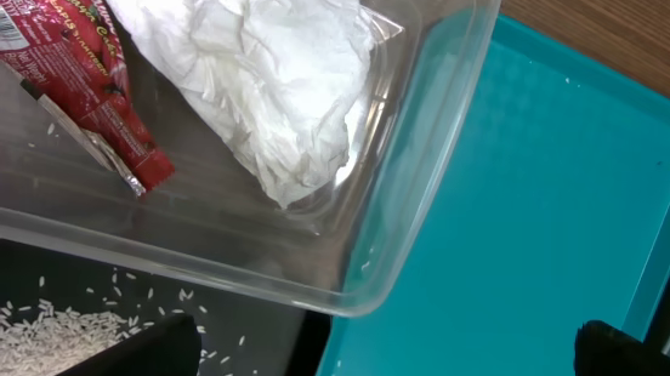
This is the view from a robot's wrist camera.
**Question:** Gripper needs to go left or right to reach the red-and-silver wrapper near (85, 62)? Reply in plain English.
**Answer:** The lateral correction needed for the red-and-silver wrapper near (85, 62) is to the left.

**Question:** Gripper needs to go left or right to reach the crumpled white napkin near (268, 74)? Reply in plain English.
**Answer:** The lateral correction needed for the crumpled white napkin near (268, 74) is to the left.

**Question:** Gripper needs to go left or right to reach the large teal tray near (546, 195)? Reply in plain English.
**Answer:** The lateral correction needed for the large teal tray near (546, 195) is to the right.

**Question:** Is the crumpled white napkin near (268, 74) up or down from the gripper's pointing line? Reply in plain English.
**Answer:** In the gripper's own frame, the vertical direction toward the crumpled white napkin near (268, 74) is up.

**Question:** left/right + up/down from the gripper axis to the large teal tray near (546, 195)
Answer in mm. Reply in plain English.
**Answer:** In the gripper's frame, pointing the fingers straight at the large teal tray near (546, 195) calls for a shift of 133 millimetres to the right and 75 millimetres down.

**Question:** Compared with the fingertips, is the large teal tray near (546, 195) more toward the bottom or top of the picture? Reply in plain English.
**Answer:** The large teal tray near (546, 195) is closer to the top edge than the fingertips.

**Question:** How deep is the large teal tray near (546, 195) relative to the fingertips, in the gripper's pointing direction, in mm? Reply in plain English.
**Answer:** In the gripper's forward direction, the gap from the tips to the large teal tray near (546, 195) measures 230 millimetres.

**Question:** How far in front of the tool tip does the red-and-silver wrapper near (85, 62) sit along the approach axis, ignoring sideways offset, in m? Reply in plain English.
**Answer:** Looking down the gripper's axis, the fingertips are behind the red-and-silver wrapper near (85, 62) by 0.138 metres.

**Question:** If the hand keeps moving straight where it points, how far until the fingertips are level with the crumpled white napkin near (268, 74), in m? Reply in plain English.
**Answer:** For the fingertips to be even with the crumpled white napkin near (268, 74), the arm must advance 0.157 metres.

